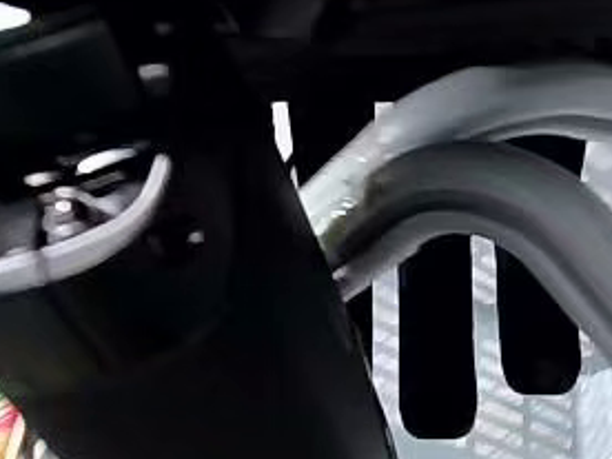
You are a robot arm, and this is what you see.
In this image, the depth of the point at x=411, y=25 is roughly 5.8 centimetres.
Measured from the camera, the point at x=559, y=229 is 6.9 centimetres away.
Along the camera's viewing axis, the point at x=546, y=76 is 6.8 centimetres out.
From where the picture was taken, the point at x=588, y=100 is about 7.0 centimetres away.
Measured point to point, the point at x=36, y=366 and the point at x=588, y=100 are 5.9 centimetres apart.
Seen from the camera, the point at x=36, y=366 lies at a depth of 5.6 centimetres.
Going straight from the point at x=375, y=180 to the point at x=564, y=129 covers 2.2 centimetres.
